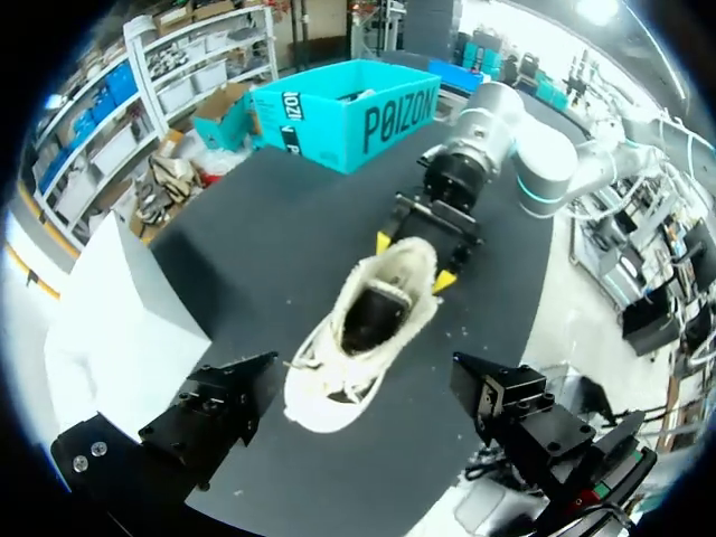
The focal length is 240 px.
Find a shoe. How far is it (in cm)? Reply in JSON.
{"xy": [386, 302], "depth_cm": 23.2}
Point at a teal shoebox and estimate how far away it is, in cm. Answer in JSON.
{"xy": [337, 114], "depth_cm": 31.9}
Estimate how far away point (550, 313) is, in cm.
110.4
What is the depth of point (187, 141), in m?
1.33
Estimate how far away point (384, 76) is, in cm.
54.3
